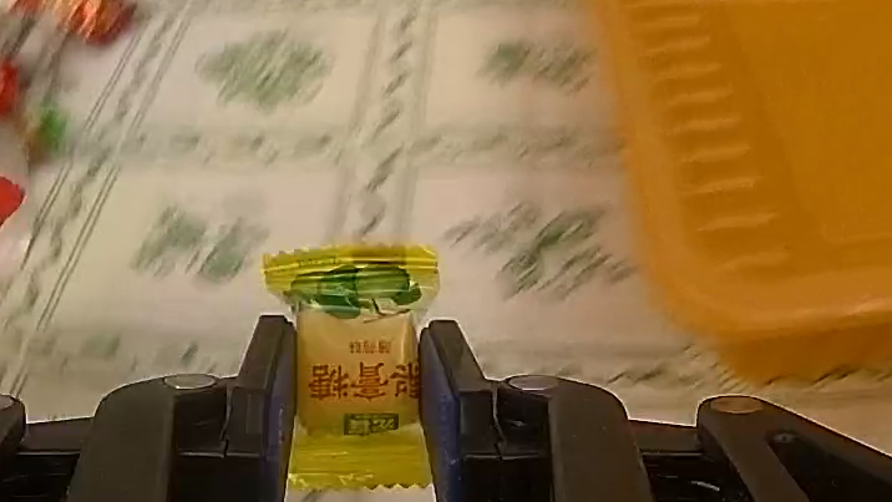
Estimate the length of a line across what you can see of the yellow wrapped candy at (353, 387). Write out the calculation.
Physical size ≈ 4.0 cm
Edge pixels: (350, 245), (356, 489)
Apparent size = √((356 - 350)² + (489 - 245)²) = 244 px
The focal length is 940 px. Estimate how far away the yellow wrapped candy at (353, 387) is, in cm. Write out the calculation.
Distance from the camera = focal length · physical size / apparent size = 940 · 4.0 / 244 = 15.4 cm
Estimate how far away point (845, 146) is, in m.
0.28
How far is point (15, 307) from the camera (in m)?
0.27
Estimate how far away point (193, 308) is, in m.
0.26
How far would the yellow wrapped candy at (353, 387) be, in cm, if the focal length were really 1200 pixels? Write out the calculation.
Distance from the camera = focal length · physical size / apparent size = 1200 · 4.0 / 244 = 19.7 cm
